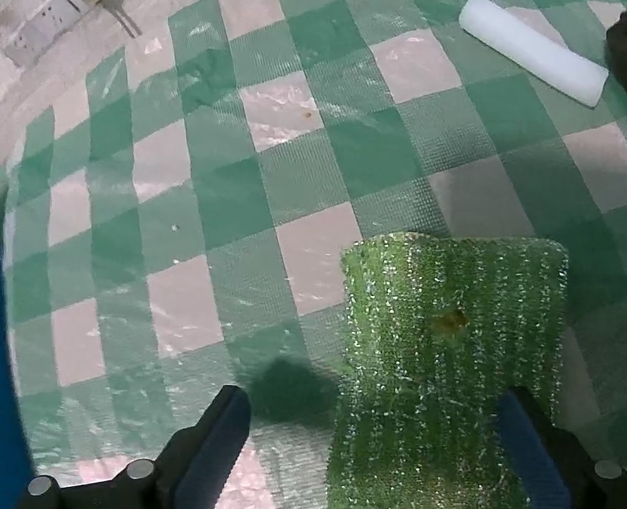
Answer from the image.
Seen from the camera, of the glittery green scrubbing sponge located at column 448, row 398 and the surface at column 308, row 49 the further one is the surface at column 308, row 49.
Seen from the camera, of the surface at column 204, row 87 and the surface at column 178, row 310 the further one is the surface at column 204, row 87.
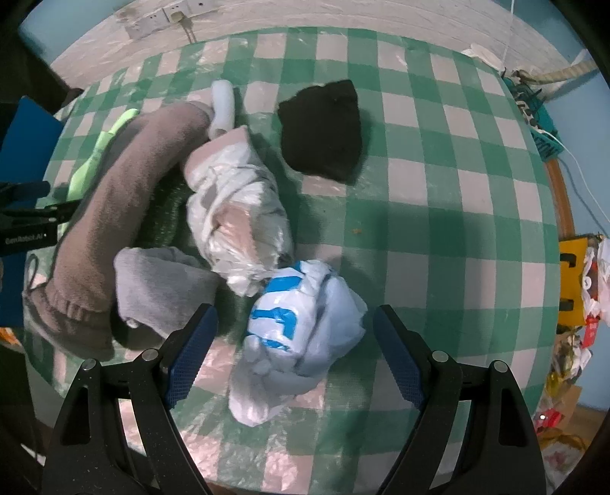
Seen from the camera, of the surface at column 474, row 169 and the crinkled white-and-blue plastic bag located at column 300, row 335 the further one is the surface at column 474, row 169.
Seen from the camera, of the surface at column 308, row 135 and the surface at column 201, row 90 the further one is the surface at column 201, row 90.
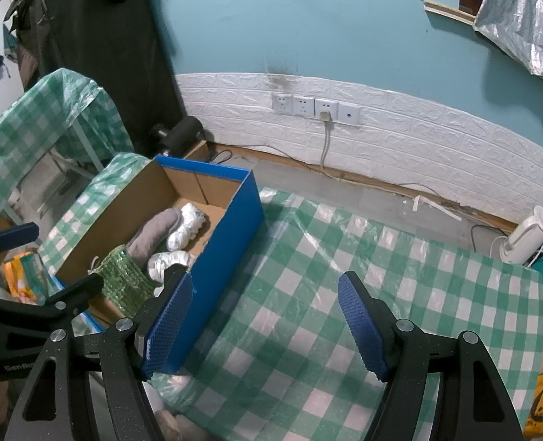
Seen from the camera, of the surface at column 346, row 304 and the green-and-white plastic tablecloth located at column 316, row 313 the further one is the green-and-white plastic tablecloth located at column 316, row 313.
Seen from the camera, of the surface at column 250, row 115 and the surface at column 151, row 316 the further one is the surface at column 250, row 115.
